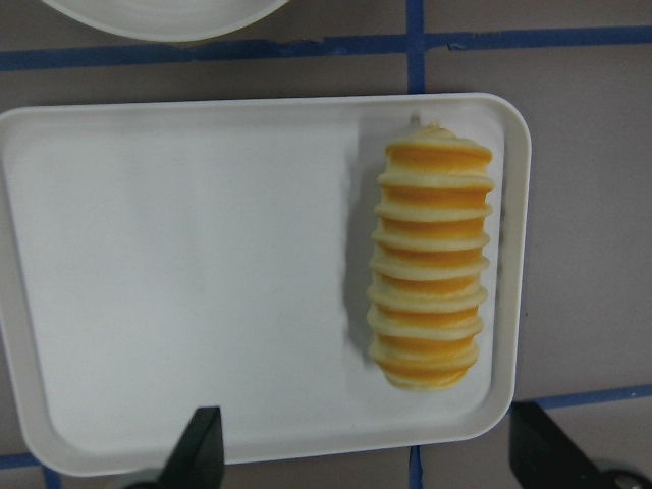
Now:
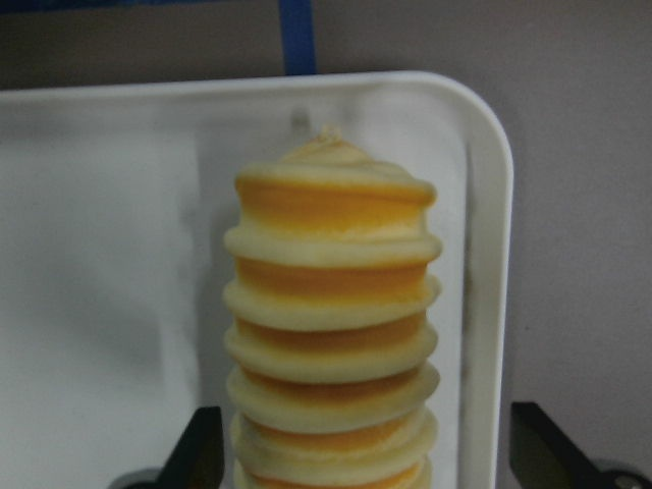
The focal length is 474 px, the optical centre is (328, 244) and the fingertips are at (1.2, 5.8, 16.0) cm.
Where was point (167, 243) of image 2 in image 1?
[339, 185]
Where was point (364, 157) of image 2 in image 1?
[455, 136]
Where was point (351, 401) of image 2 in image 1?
[447, 263]
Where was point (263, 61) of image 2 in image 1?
[397, 86]
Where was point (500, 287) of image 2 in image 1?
[523, 214]
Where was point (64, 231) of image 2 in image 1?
[285, 176]
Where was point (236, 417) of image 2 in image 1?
[375, 280]
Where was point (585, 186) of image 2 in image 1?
[570, 160]
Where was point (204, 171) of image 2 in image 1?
[361, 145]
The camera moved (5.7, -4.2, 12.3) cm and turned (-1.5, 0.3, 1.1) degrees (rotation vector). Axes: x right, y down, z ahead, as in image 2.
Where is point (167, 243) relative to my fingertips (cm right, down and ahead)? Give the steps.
In image 1: (339, 185)
Lens distortion: small
Without the rotation = (339, 185) rotated by (1.5, -0.3, -1.1) degrees = (335, 172)
Parallax in x = 335 - 167 = 168 px
Pixels from centre = 335 - 328 = 7 px
Depth = (focal length * move right - pixels from centre * move ahead) / parallax = (474 * 5.7 - 7 * 12.3) / 168 = (2701.8 - 86.1) / 168 = 2615.7 / 168 = 15.6 cm
Right of the camera = (x - centre x) * depth / focal length = (167 - 328) * 15.6 / 474 = -5.3 cm
Down from the camera = (y - centre y) * depth / focal length = (243 - 244) * 15.6 / 474 = 0.0 cm
From the fingertips = (right, down, depth) - fingertips = (-5.3, 0.0, 15.6) - (1.2, 5.8, 16.0) = (-6.5, -5.8, -0.4) cm
Between the fingers? no
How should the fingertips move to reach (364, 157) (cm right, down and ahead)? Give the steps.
In image 1: (455, 136)
Lens distortion: small
Without the rotation = (455, 136) rotated by (1.5, -0.3, -1.1) degrees = (451, 121)
Parallax in x = 451 - 364 = 87 px
Pixels from centre = 451 - 328 = 123 px
Depth = (focal length * move right - pixels from centre * move ahead) / parallax = (474 * 5.7 - 123 * 12.3) / 87 = (2701.8 - 1512.9) / 87 = 1188.9 / 87 = 13.7 cm
Right of the camera = (x - centre x) * depth / focal length = (364 - 328) * 13.7 / 474 = 1.0 cm
Down from the camera = (y - centre y) * depth / focal length = (157 - 244) * 13.7 / 474 = -2.5 cm
From the fingertips = (right, down, depth) - fingertips = (1.0, -2.5, 13.7) - (1.2, 5.8, 16.0) = (-0.2, -8.3, -2.3) cm
Between the fingers? no
